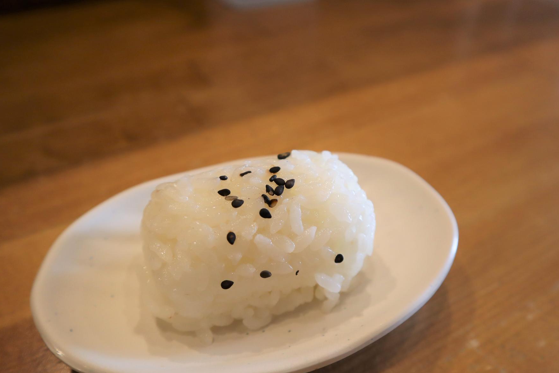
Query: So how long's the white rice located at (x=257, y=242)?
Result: Around 2.8 inches
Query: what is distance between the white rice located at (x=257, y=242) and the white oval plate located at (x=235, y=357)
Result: Around 1.3 inches
